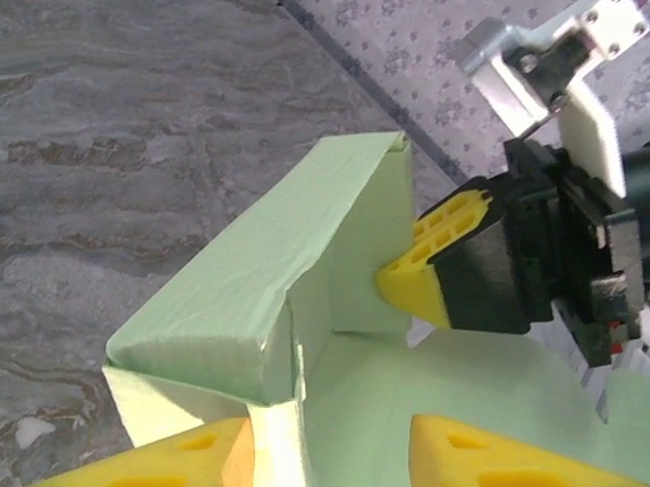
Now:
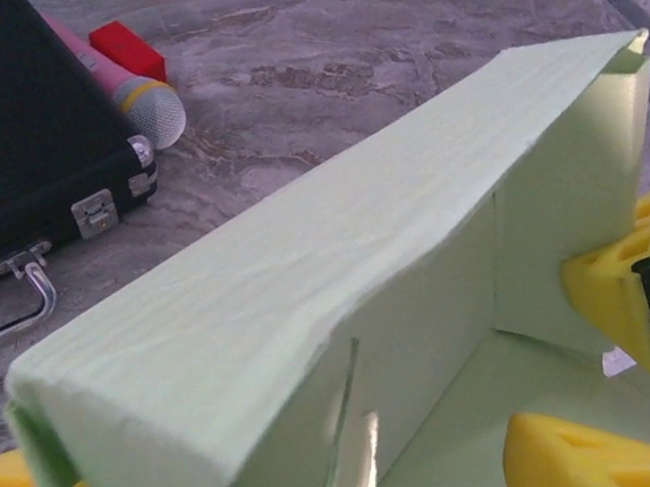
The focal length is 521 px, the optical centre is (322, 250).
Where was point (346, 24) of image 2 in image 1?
[115, 95]
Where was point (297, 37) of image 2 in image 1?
[61, 109]
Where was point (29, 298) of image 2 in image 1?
out of view
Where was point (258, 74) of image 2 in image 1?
[16, 150]
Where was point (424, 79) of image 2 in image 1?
[198, 152]
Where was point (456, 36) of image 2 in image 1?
[225, 109]
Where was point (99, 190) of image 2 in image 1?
out of view
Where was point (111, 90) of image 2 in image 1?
out of view
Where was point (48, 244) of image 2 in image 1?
out of view
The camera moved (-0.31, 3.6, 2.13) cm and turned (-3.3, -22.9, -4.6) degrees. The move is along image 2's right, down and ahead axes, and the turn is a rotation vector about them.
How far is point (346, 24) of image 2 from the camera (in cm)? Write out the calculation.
Match in image 1: (115, 95)
Lens distortion: small
With the camera's turn undone = (115, 95) rotated by (3.3, 22.9, 4.6) degrees = (345, 66)
Parallax in y = 66 - 24 = 42 px
Pixels from centre = 66 - 250 = -184 px
Depth = (focal length * move down - pixels from centre * move ahead) / parallax = (521 * 3.6 - (-184) * 2.13) / 42 = (1875.6 - (-391.92)) / 42 = 2267.52 / 42 = 54.0 cm
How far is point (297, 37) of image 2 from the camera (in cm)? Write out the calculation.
Match in image 1: (61, 109)
Lens distortion: small
With the camera's turn undone = (61, 109) rotated by (3.3, 22.9, 4.6) degrees = (298, 81)
Parallax in y = 81 - 37 = 44 px
Pixels from centre = 81 - 250 = -169 px
Depth = (focal length * move down - pixels from centre * move ahead) / parallax = (521 * 3.6 - (-169) * 2.13) / 44 = (1875.6 - (-359.97)) / 44 = 2235.57 / 44 = 50.8 cm
